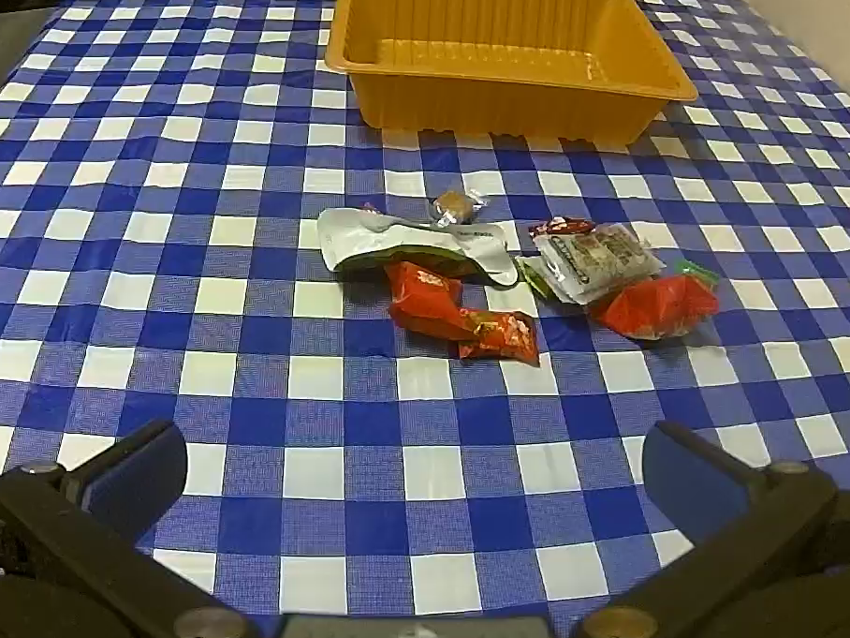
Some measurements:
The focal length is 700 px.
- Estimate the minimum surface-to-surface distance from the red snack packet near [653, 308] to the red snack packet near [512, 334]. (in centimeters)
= 4
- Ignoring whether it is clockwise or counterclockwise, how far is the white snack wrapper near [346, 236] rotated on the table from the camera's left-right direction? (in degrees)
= 8
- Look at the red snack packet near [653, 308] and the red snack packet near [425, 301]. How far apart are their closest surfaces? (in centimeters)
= 8
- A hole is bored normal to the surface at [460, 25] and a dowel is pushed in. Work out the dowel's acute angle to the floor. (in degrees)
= 15
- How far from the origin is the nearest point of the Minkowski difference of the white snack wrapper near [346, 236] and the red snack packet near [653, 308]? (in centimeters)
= 5
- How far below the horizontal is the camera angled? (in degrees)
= 48
